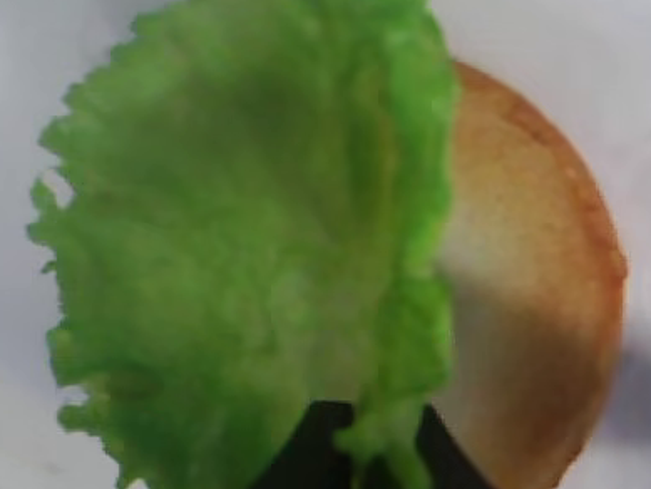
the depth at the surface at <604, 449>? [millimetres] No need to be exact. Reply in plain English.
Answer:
About 143 mm.
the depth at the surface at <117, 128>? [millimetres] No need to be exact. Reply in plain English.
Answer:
About 142 mm.
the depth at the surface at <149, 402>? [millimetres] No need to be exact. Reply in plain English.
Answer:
About 146 mm.
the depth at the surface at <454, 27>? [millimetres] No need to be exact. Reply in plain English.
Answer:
About 136 mm.
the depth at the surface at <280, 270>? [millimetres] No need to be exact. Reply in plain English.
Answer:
About 131 mm.
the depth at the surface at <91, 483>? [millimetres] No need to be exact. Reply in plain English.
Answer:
About 196 mm.
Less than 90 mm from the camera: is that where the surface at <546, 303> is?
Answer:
Nope.
